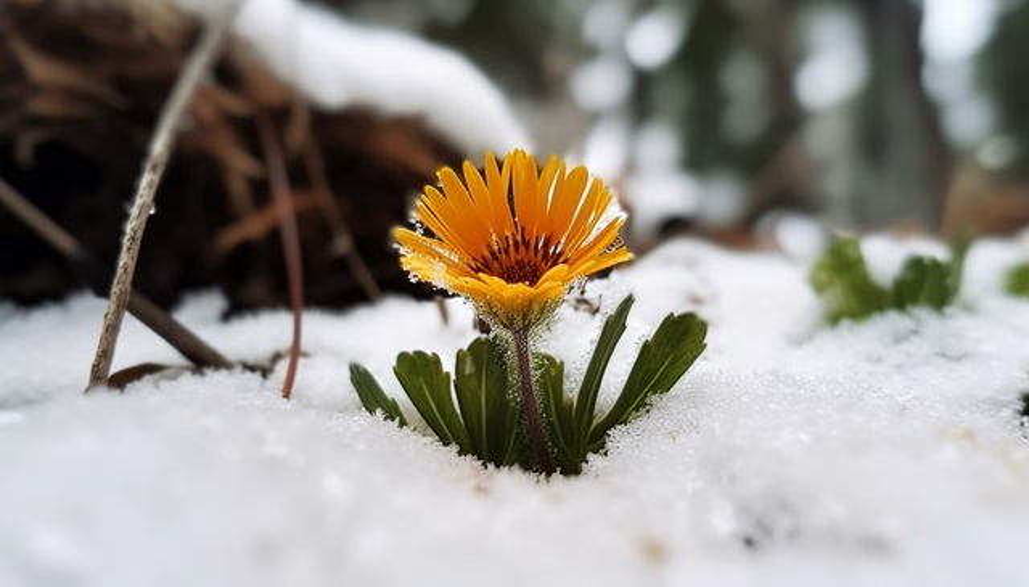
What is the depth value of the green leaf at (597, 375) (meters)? 0.192m
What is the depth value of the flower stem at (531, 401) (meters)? 0.183m
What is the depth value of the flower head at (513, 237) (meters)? 0.188m
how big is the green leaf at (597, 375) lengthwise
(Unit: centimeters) 2.8cm
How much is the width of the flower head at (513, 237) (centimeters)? 3.8cm
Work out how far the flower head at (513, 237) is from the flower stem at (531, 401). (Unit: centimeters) 2.8cm
